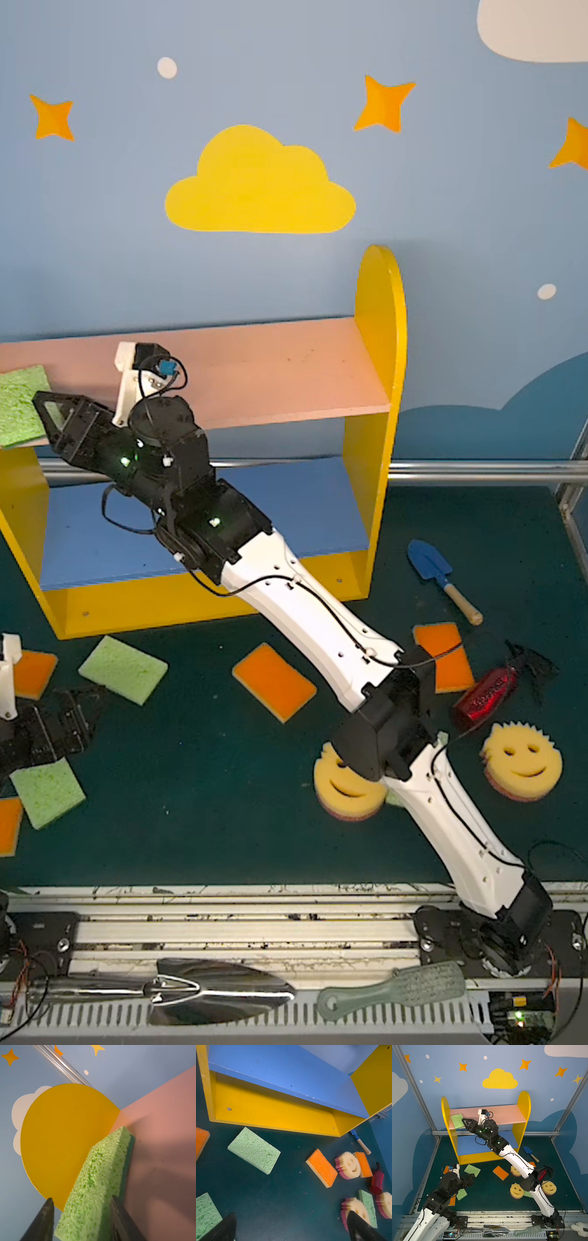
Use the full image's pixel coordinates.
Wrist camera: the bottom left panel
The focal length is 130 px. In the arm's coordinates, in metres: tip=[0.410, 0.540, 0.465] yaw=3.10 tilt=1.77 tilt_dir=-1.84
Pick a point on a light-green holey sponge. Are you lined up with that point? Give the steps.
Light-green holey sponge: pixel (95, 1175)
Going straight down, the gripper lands at: (99, 1220)
Error right in the picture: about 0.011 m (as if seen from straight overhead; perspective puts the point's pixel left of the landing spot)
Error up in the picture: about 0.038 m
Picture right, in the arm's axes = (cos(yaw), sin(yaw)) = (cos(3.10), sin(3.10)) = (-0.999, 0.042)
Picture up, in the arm's axes = (-sin(yaw), cos(yaw)) = (-0.042, -0.999)
Move = error right * picture right + error up * picture up = 0.011 * (-0.999, 0.042) + 0.038 * (-0.042, -0.999) = (-0.013, -0.037) m
Target = tip + move = (0.410, 0.540) + (-0.013, -0.037) = (0.397, 0.503) m
Distance to move = sqrt((-0.013)^2 + (-0.037)^2) = 0.039 m
Lined up (within 0.02 m)? 0.039 >= 0.02, so no
